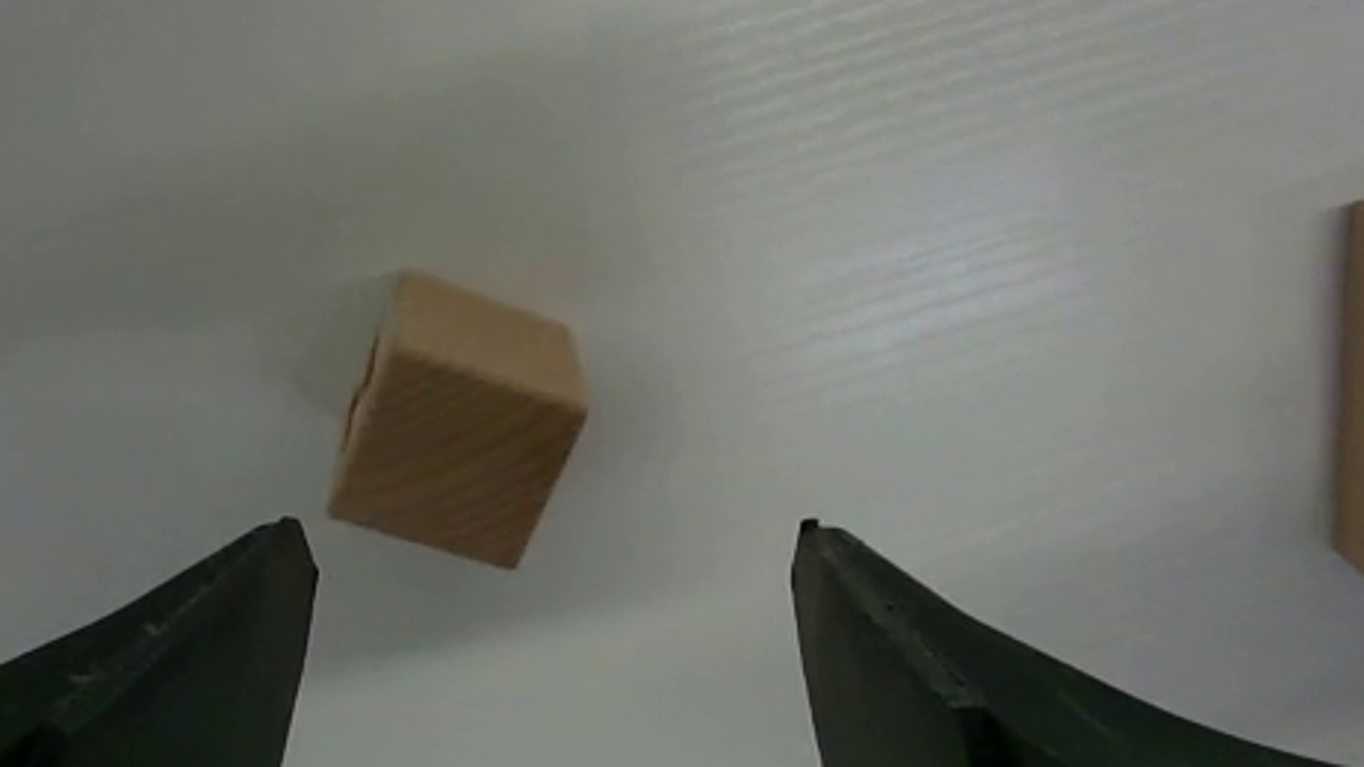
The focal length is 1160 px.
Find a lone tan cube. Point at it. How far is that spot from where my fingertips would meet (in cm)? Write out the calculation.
Where the fingertips would meet: at (546, 550), depth ≈ 14.9 cm
Lone tan cube: at (462, 420), depth ≈ 16.2 cm
Ahead = object depth − fingertip depth = 16.2 − 14.9 = 1.3 cm
Right of the fingertips ≈ -1.2 cm
Down from the fingertips ≈ -1.6 cm
Straight-line distance = √(ahead² + right² + down²) = √(1.3² + (-1.2)² + (-1.6)²) = 2.4 cm
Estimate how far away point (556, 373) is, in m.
0.170
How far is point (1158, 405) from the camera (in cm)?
20.6
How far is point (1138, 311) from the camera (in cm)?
19.7
